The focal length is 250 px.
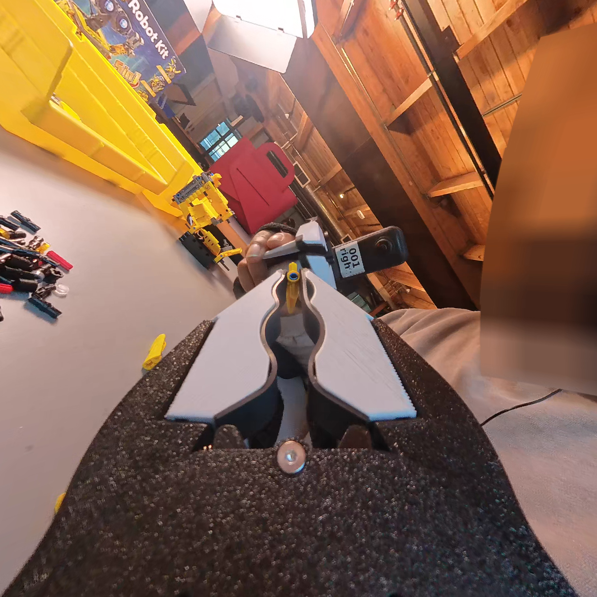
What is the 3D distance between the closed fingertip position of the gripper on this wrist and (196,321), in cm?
19.0

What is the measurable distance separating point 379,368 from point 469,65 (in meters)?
3.73

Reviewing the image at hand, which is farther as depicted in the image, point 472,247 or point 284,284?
point 472,247

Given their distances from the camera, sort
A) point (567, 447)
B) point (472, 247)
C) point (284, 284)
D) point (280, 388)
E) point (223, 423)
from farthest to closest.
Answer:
1. point (472, 247)
2. point (280, 388)
3. point (567, 447)
4. point (284, 284)
5. point (223, 423)

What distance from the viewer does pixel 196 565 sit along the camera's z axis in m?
0.04

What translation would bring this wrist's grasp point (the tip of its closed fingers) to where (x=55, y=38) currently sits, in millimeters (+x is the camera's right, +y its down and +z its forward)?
(-208, -208, 62)

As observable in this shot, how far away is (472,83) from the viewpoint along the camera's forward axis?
2562 millimetres

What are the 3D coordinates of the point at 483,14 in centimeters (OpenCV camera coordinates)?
(157.9, -243.1, 214.3)

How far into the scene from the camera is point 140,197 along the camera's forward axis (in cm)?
42.9

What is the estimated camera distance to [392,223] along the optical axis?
438.6 cm

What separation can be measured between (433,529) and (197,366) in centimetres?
6.7

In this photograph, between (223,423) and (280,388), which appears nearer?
(223,423)

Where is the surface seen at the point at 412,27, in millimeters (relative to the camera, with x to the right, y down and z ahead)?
(1040, -2476, 2291)

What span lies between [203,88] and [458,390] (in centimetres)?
543.7

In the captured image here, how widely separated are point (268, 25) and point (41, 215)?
0.62m

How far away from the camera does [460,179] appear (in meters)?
3.37

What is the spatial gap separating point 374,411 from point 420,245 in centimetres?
477.0

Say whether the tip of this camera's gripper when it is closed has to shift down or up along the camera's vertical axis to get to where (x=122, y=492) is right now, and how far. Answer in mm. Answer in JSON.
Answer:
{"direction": "down", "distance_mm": 53}

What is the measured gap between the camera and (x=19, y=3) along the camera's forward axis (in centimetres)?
21.3

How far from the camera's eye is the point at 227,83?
14.764 feet

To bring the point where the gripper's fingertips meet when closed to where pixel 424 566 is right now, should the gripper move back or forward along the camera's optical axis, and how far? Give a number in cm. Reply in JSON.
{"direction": "back", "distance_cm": 11.4}

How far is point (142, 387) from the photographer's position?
7.1cm

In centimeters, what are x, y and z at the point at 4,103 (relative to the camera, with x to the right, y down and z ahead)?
(-26.8, -17.8, 22.8)

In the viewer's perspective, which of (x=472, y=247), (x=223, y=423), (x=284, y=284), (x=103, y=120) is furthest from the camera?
(x=472, y=247)

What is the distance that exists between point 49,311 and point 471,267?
5.21 metres

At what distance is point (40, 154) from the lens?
0.850 feet

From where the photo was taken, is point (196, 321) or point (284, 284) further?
point (196, 321)
